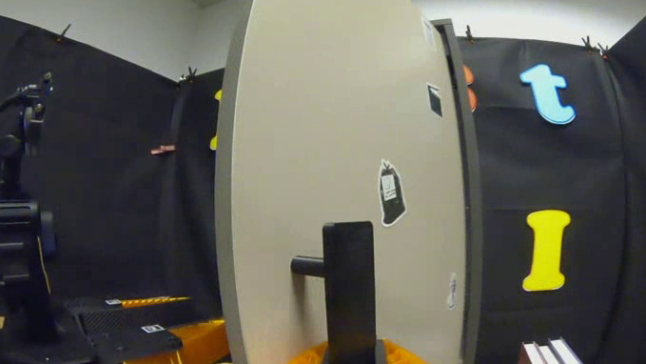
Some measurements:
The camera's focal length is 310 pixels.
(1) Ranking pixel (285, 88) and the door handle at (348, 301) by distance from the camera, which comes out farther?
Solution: Pixel (285, 88).
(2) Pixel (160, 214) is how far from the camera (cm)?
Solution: 106.0 cm.
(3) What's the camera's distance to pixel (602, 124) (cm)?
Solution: 71.4 cm.
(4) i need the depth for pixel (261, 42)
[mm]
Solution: 139 mm.
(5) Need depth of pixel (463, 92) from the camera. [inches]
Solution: 15.9 in.
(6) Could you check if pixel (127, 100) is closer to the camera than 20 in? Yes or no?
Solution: No.
